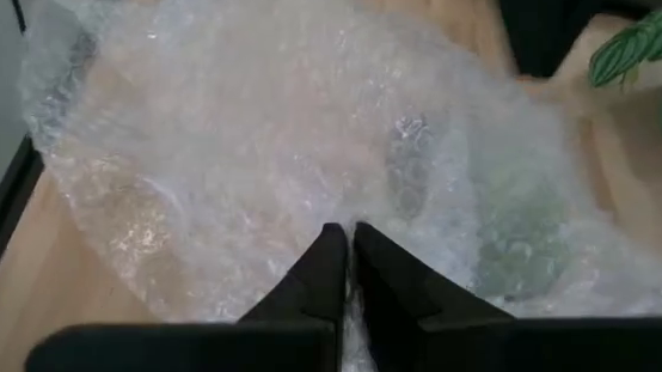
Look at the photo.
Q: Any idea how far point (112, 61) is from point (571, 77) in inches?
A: About 15.8 in
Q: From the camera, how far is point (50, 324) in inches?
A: About 7.6 in
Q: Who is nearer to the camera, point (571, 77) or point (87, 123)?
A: Point (87, 123)
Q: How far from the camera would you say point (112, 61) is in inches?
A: About 9.1 in
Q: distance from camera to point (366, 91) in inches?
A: About 10.2 in
